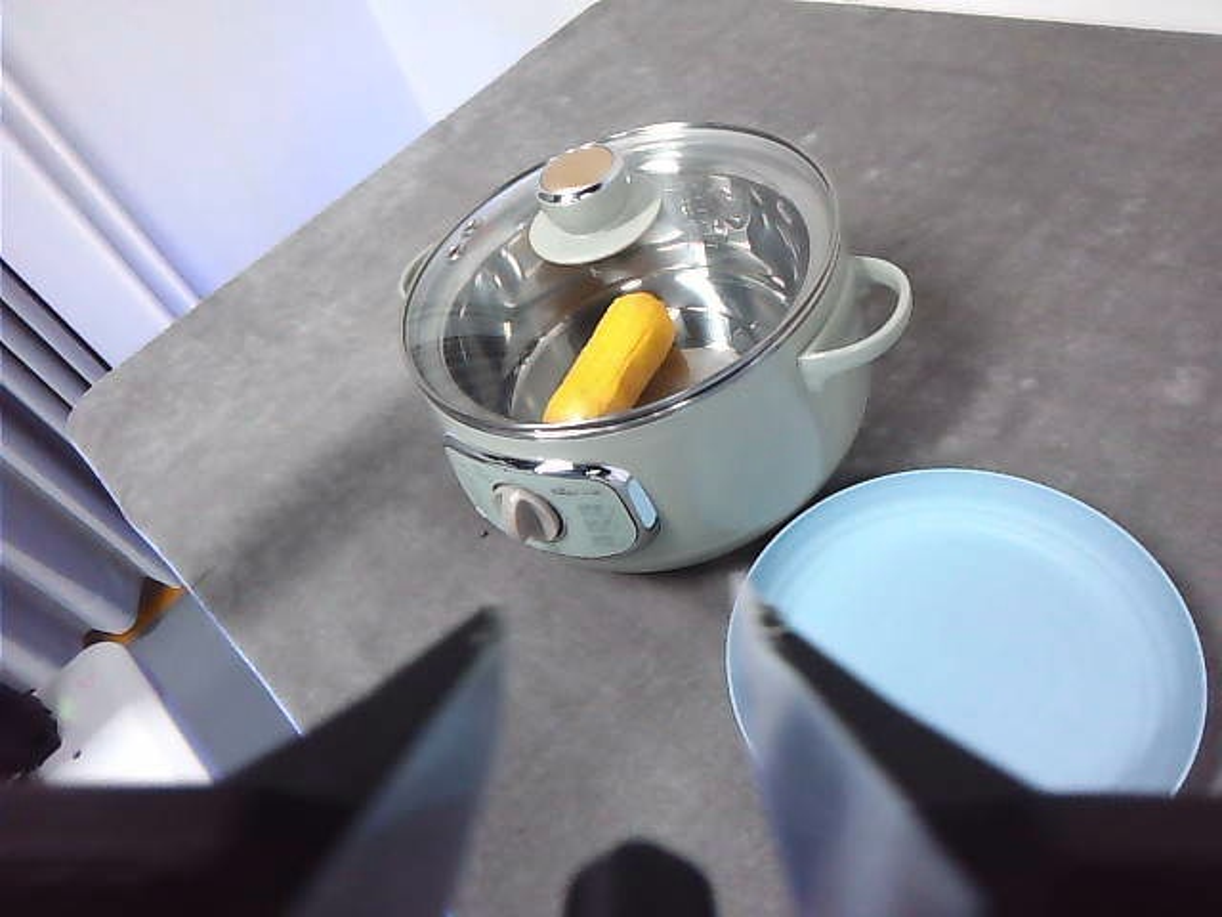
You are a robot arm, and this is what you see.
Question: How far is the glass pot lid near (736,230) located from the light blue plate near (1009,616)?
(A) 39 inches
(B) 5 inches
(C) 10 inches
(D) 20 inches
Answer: (C)

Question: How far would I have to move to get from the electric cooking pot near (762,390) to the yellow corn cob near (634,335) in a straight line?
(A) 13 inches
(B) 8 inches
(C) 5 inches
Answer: (C)

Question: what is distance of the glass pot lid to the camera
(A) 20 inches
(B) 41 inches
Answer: (A)

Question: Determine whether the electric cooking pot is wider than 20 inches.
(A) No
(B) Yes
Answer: (A)

